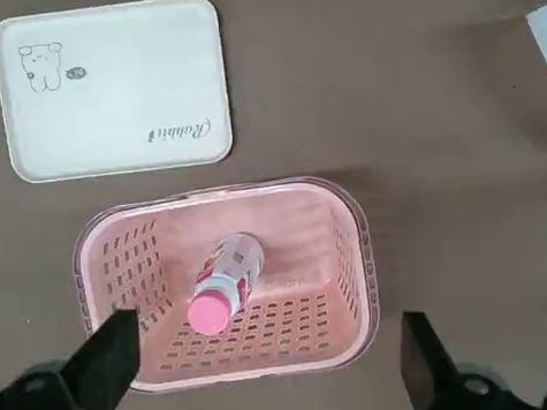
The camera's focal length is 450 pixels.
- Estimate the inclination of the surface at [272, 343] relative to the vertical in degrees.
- approx. 4 degrees
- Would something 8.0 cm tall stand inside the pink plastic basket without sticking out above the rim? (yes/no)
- yes
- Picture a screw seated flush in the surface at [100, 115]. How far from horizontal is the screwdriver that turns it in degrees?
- approx. 90 degrees
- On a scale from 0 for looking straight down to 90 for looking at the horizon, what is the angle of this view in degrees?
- approx. 10 degrees
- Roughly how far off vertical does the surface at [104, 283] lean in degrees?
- approx. 4 degrees
